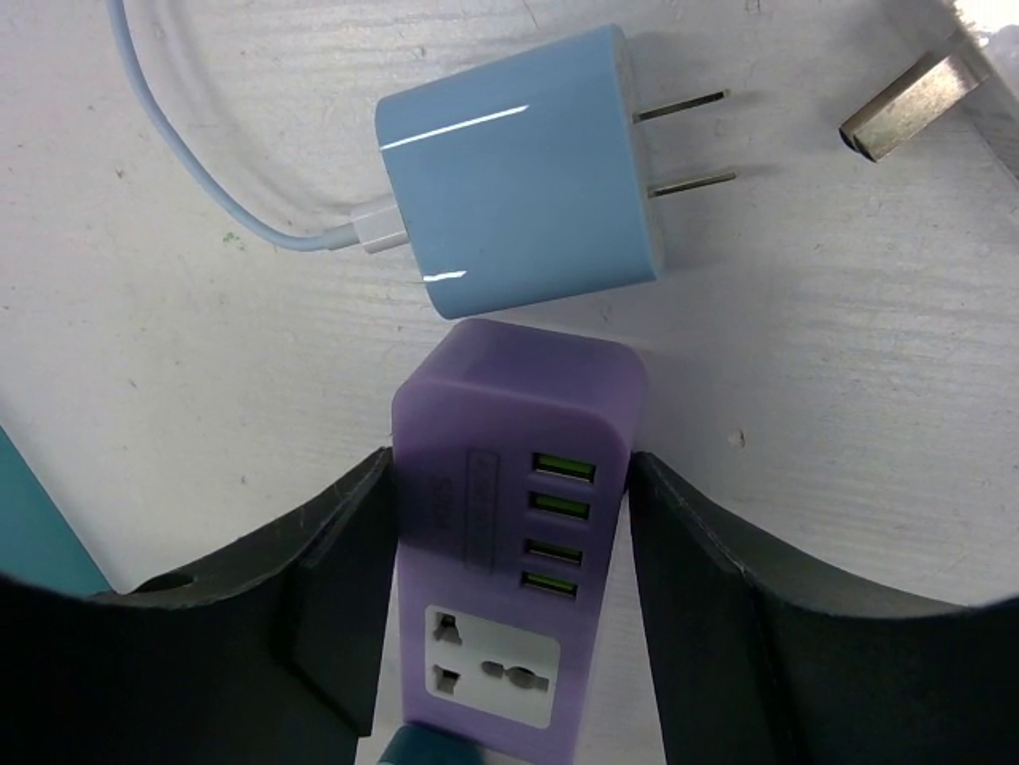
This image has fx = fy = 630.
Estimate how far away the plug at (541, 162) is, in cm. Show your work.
Real size ≈ 3.9 cm
Opposite edges: (521, 55), (567, 296)
Apparent size = √((567 - 521)² + (296 - 55)²) = 245 px
Distance from the camera = focal length × real size / apparent size = 630 × 3.9 / 245 = 10.0 cm
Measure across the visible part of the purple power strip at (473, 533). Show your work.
Real size ≈ 4.6 cm
Opposite edges: (399, 519), (609, 560)
Apparent size = √((609 - 399)² + (560 - 519)²) = 214 px
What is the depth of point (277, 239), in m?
0.133
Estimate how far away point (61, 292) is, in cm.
17.8
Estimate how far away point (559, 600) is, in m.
0.137
